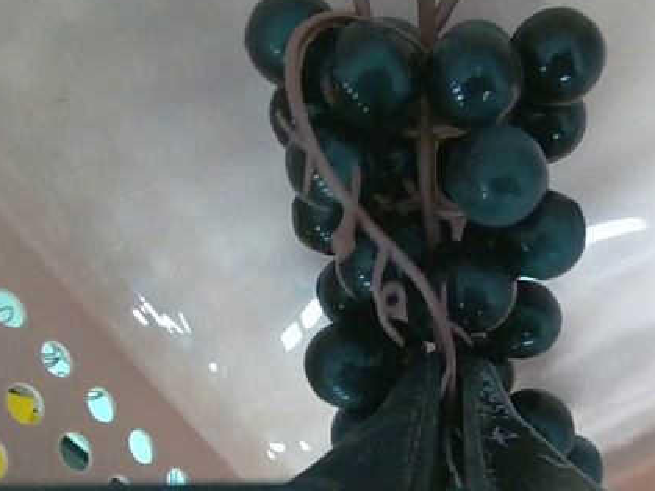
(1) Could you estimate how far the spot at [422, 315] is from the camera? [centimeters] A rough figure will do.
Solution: 13 centimeters
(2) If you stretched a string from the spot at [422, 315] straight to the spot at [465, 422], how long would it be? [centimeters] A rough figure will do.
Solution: 3 centimeters
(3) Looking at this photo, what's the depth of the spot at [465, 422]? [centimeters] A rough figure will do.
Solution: 10 centimeters
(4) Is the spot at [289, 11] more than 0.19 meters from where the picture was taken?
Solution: no
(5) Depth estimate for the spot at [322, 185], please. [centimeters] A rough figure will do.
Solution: 13 centimeters
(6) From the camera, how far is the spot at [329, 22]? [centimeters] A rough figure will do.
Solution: 13 centimeters
